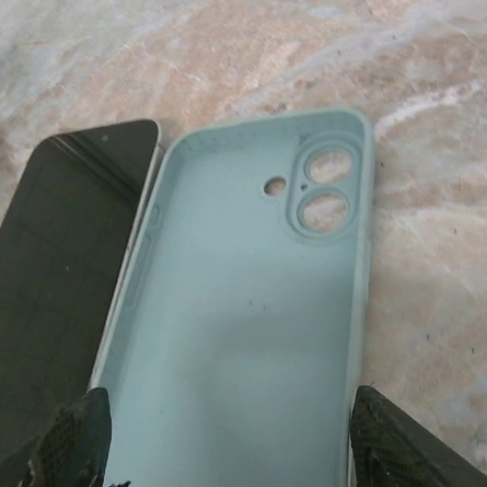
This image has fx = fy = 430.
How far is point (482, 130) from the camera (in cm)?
12.7
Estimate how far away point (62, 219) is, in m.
0.164
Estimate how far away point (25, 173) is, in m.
0.187
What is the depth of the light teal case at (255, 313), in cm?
13.0
